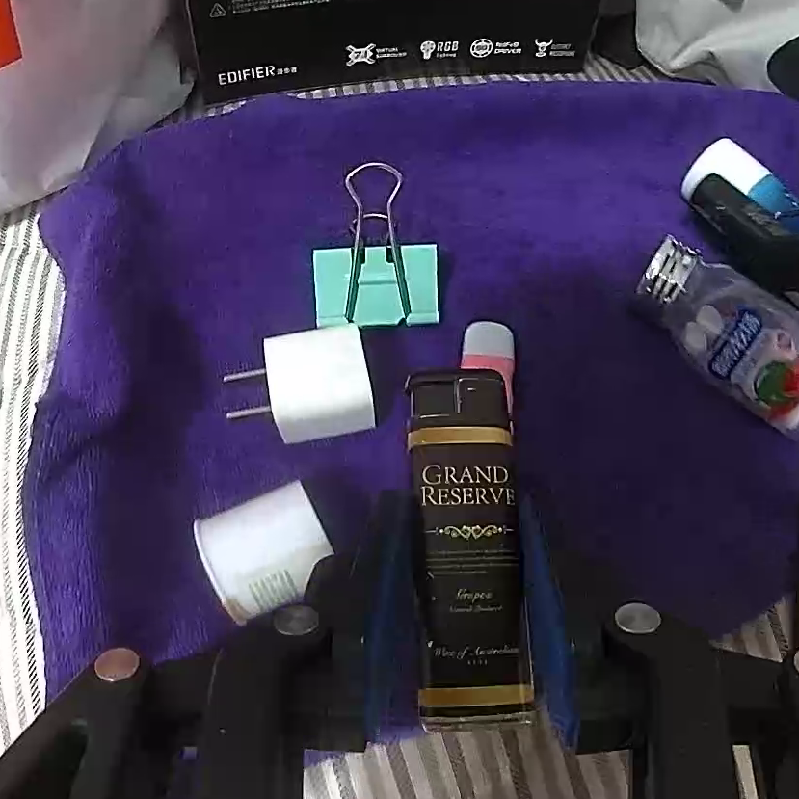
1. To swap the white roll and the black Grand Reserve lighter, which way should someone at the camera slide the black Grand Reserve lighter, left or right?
left
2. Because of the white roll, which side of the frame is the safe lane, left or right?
right
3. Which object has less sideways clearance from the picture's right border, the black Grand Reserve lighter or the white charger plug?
the black Grand Reserve lighter
